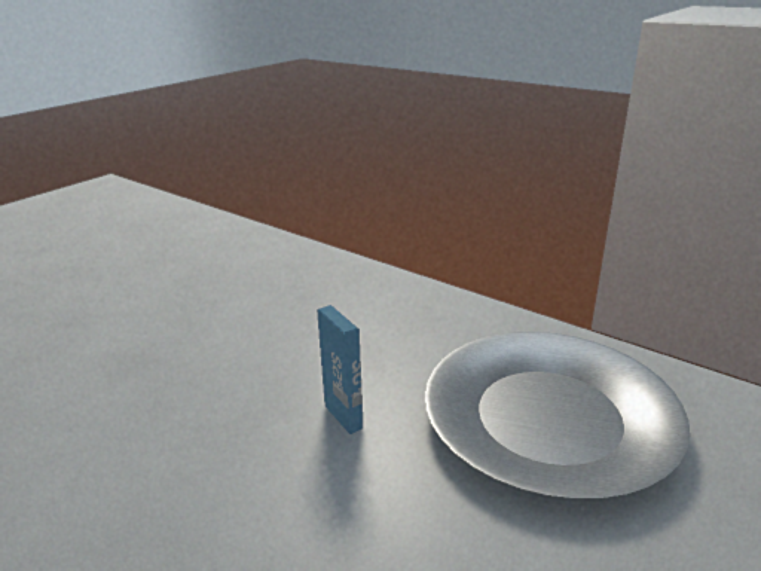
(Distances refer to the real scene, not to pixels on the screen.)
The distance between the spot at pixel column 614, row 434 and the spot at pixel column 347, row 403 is 17 centimeters.
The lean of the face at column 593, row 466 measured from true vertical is 68°.
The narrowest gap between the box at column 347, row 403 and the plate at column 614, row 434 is 4 centimeters.
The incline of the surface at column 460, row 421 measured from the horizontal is 16°.
